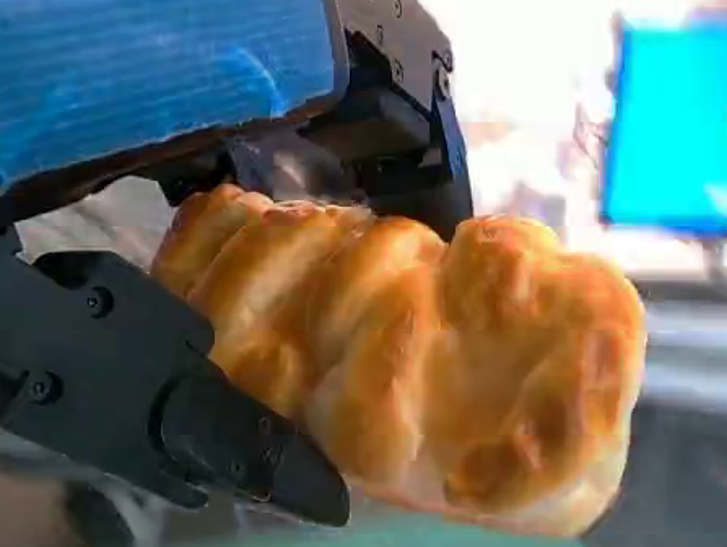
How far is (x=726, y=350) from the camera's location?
90.0 cm

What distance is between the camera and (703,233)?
3.484ft

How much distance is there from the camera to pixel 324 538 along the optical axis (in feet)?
1.596

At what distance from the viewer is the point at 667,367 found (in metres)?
0.912

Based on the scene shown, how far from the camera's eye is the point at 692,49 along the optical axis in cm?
104.0
